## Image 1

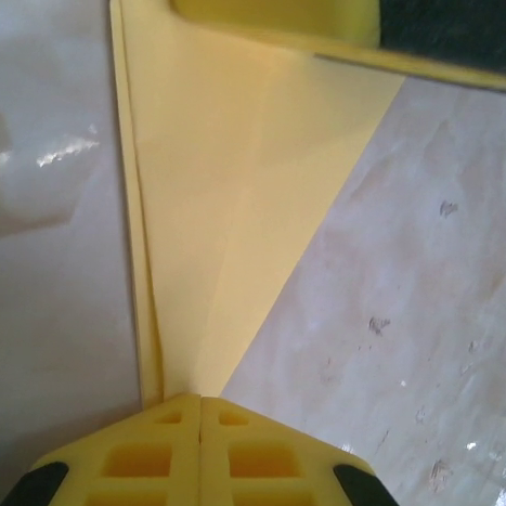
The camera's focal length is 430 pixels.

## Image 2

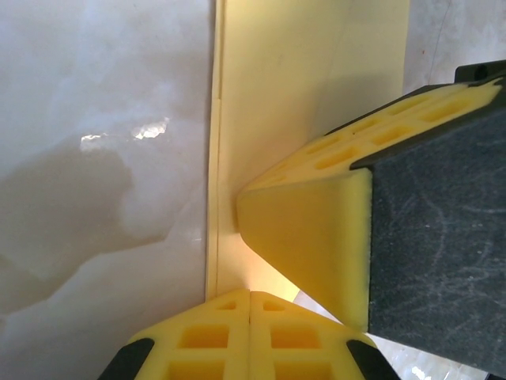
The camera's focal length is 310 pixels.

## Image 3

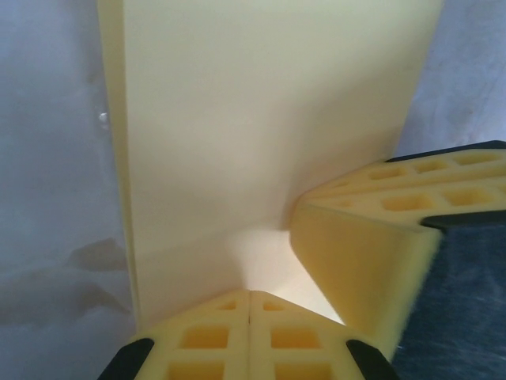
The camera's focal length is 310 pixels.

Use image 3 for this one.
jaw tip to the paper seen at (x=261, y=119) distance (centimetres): 5.5
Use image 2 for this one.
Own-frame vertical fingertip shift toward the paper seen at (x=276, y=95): up
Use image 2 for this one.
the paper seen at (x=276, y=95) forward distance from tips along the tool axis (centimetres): 2.7
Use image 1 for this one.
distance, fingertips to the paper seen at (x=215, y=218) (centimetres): 4.4
